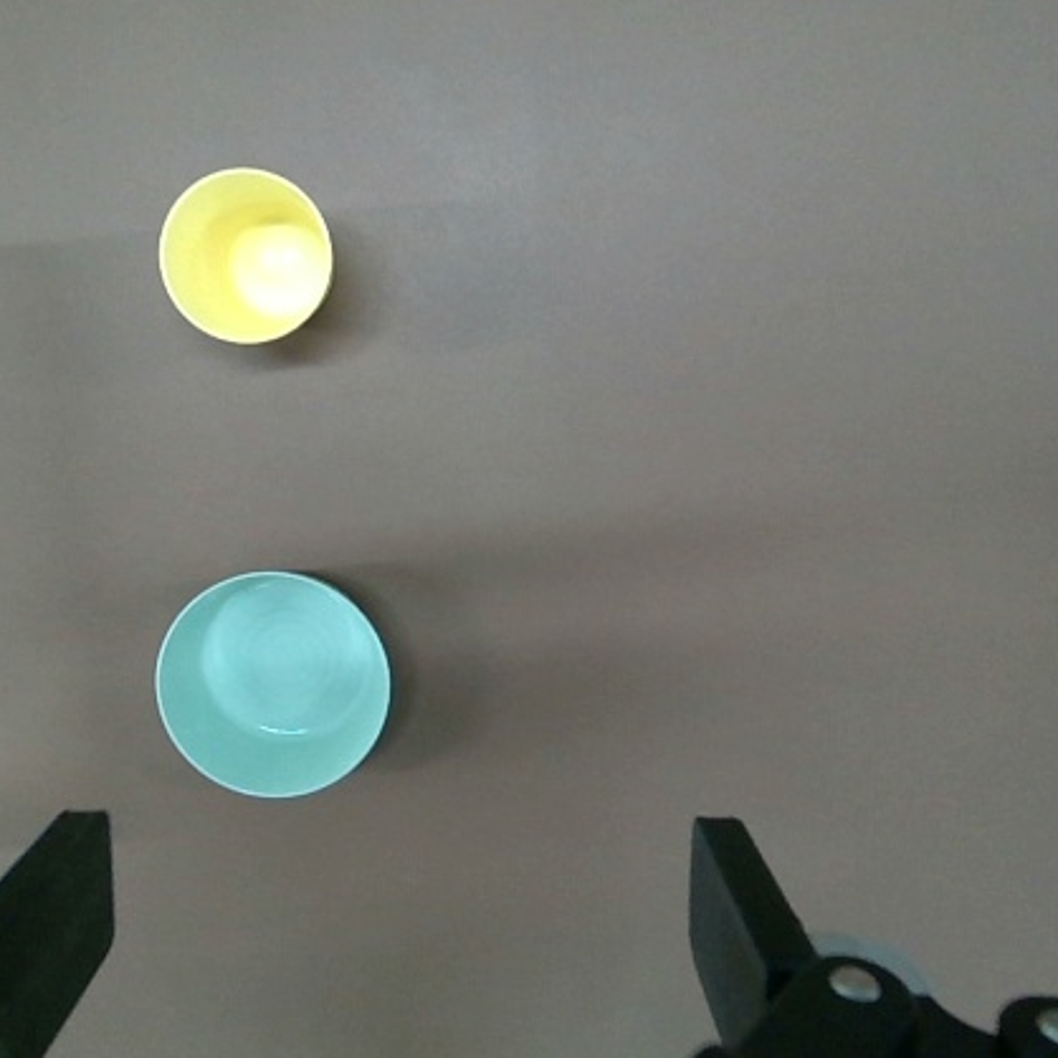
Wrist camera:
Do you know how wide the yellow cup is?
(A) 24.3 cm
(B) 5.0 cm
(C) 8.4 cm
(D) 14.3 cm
(C) 8.4 cm
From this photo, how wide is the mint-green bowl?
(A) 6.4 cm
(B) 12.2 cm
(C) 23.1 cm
(B) 12.2 cm
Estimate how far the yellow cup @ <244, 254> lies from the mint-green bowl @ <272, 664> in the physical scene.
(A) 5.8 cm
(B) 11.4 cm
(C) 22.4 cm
(C) 22.4 cm
